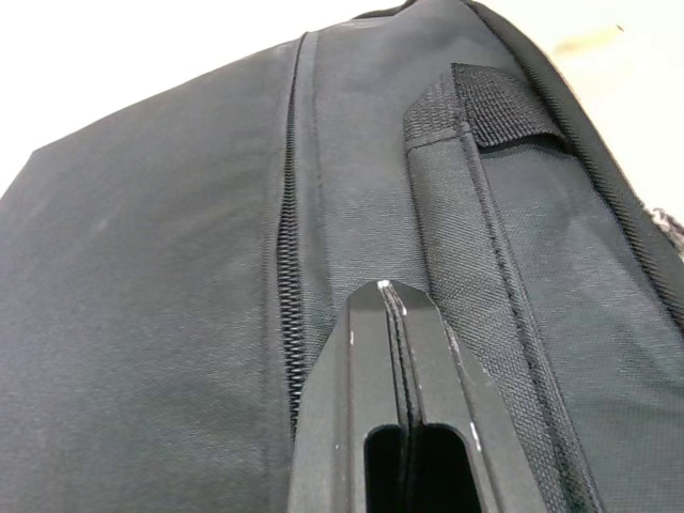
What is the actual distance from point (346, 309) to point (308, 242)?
1.51 inches

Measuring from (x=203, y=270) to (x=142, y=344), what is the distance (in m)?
0.026

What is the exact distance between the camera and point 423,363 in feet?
0.221

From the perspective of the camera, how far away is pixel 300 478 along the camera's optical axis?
56 millimetres

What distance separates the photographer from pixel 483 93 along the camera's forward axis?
133 millimetres

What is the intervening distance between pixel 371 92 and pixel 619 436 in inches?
4.82

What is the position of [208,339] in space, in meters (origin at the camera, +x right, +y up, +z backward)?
(-0.034, -0.022, -0.109)

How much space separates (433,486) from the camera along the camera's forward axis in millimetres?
63

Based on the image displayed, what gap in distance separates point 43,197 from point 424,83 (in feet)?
0.620

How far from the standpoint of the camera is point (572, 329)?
0.093m

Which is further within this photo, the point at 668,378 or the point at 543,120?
the point at 543,120

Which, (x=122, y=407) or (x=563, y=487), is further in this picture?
(x=122, y=407)

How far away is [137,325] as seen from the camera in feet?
0.407

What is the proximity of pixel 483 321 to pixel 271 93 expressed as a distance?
0.428 feet

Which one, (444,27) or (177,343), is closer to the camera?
(177,343)

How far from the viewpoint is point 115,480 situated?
99 millimetres

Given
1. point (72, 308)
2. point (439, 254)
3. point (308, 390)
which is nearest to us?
point (308, 390)

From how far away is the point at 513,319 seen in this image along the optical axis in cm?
9.0

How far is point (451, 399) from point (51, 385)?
0.406 ft

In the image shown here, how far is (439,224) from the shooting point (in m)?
0.109

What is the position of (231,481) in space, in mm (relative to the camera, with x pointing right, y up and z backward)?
(-23, -47, -88)

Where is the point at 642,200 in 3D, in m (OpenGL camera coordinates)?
(0.088, 0.016, -0.122)

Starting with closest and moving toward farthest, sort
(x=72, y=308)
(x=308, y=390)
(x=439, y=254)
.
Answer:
1. (x=308, y=390)
2. (x=439, y=254)
3. (x=72, y=308)
